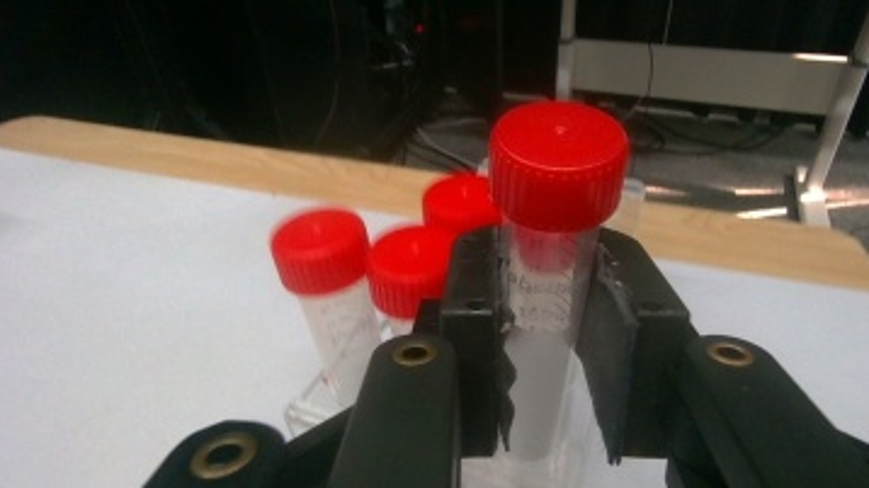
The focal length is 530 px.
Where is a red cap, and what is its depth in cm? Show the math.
Pixel: (559, 144)
Edge pixels: (491, 167), (625, 167)
Apparent size = 625 - 491 = 134 px
True size ≈ 1.6 cm
Depth = focal length × true size / apparent size = 530 × 1.6 / 134 = 6.3 cm
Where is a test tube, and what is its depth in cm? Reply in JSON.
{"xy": [321, 239], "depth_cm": 11.3}
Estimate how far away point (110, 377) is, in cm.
24.6
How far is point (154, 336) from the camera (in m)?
0.266
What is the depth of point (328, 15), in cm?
137.7
